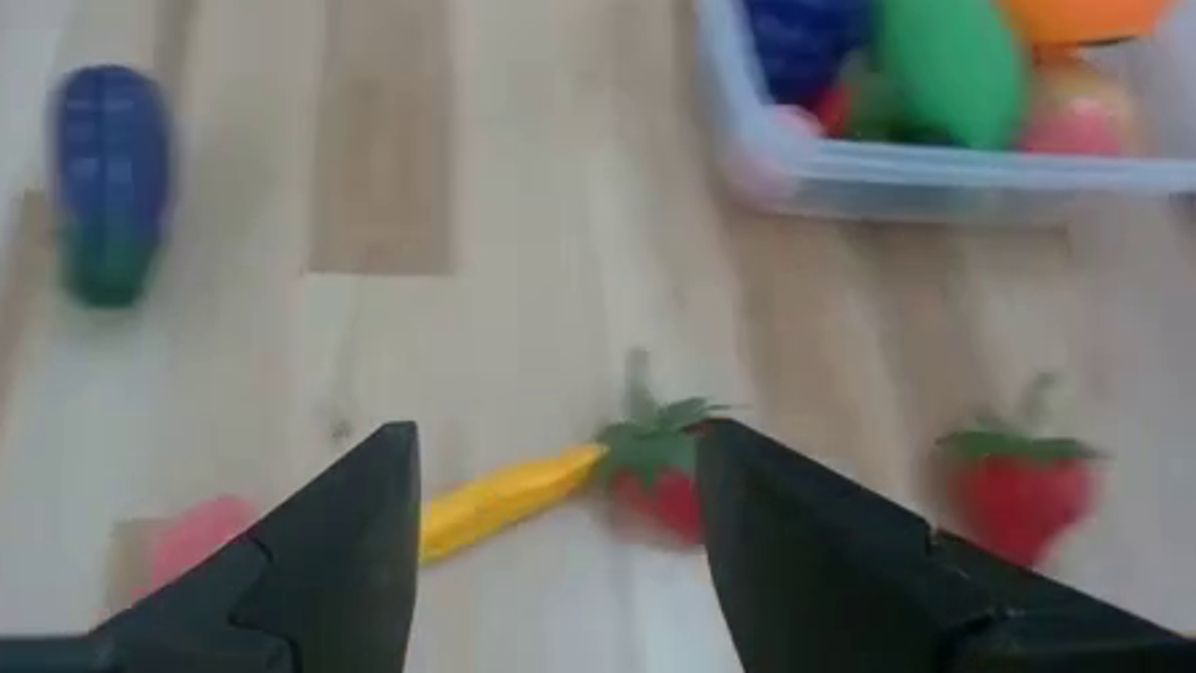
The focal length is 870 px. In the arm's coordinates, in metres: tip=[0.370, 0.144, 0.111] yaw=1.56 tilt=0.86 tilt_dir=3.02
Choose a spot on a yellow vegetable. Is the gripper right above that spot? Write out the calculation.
Yellow vegetable: pixel (537, 483)
Going straight down, the gripper lands at: (456, 613)
Gap right in the picture ≈ 0.021 m
Gap up in the picture ≈ 0.031 m
Picture right, in the arm's axes = (cos(yaw), sin(yaw)) = (cos(1.56), sin(1.56)) = (0.011, 1.000)
Picture up, in the arm's axes = (-sin(yaw), cos(yaw)) = (-1.000, 0.011)
Move = gap right * picture right + gap up * picture up = 0.021 * (0.011, 1.000) + 0.031 * (-1.000, 0.011) = (-0.031, 0.021) m
Goal = tip + move = (0.370, 0.144) + (-0.031, 0.021) = (0.339, 0.165) m
Length of the move = sqrt((-0.031)^2 + 0.021^2) = 0.037 m
Lined up (within 0.02 m)? 0.037 >= 0.02, so no
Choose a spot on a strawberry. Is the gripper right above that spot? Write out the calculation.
Strawberry: pixel (1025, 473)
Going straight down, the gripper lands at: (456, 613)
Gap right in the picture ≈ 0.149 m
Gap up in the picture ≈ 0.035 m
Picture right, in the arm's axes = (cos(yaw), sin(yaw)) = (cos(1.56), sin(1.56)) = (0.011, 1.000)
Picture up, in the arm's axes = (-sin(yaw), cos(yaw)) = (-1.000, 0.011)
Move = gap right * picture right + gap up * picture up = 0.149 * (0.011, 1.000) + 0.035 * (-1.000, 0.011) = (-0.033, 0.149) m
Goal = tip + move = (0.370, 0.144) + (-0.033, 0.149) = (0.337, 0.293) m
Length of the move = sqrt((-0.033)^2 + 0.149^2) = 0.153 m
Lined up (within 0.02 m)? 0.153 >= 0.02, so no
